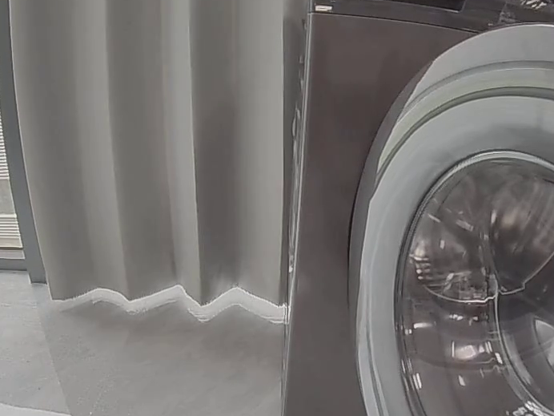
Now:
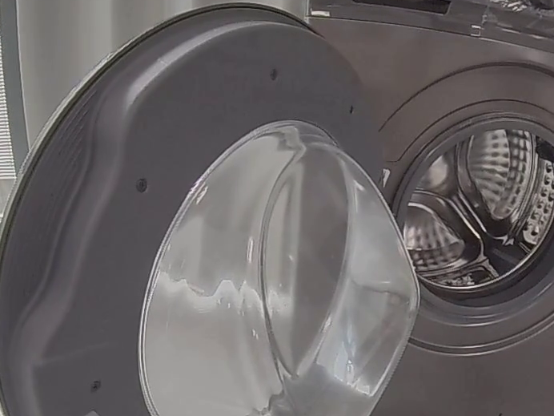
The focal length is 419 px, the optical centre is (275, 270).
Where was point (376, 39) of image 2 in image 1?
[386, 37]
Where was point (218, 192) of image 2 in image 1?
moved
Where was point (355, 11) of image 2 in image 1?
[361, 7]
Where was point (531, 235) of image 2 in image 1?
[545, 244]
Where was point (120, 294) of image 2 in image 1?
moved
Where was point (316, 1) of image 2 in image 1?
out of view
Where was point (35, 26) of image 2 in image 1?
[28, 26]
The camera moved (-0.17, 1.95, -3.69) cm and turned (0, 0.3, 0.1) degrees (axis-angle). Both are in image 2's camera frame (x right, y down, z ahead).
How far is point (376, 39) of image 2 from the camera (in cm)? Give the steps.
In image 1: (386, 37)
Lens distortion: too large to triangulate
Estimated depth ≈ 45.8 cm
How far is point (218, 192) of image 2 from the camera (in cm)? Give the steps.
In image 1: it moved, so can't triangulate
Estimated depth ≈ 26.4 cm
